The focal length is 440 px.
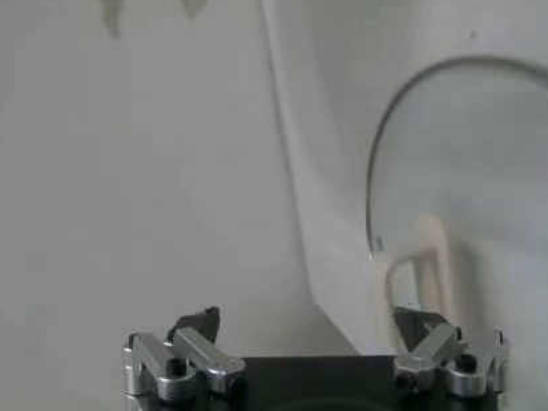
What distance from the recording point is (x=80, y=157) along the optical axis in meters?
0.582

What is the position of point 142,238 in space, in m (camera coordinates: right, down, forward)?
(-0.185, 0.047, 0.621)

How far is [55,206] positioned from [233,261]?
0.838 feet

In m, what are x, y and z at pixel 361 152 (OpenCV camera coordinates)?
(0.081, -0.049, 0.404)

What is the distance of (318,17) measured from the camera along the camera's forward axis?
0.434 metres

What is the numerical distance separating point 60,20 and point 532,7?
21.08 inches

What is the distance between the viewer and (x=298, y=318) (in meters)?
0.707

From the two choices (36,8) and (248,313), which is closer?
(36,8)

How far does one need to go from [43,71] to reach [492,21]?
524 millimetres

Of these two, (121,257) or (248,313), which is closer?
(121,257)

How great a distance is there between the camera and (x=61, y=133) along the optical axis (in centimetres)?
57.0

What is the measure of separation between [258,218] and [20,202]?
0.320 m

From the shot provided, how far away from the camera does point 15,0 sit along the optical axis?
0.531m

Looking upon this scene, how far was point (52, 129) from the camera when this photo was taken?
56.7 cm

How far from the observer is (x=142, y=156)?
1.974ft

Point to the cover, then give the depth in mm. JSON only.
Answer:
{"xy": [547, 230], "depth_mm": 216}

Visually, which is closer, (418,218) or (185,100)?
(418,218)

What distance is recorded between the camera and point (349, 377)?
0.165 metres
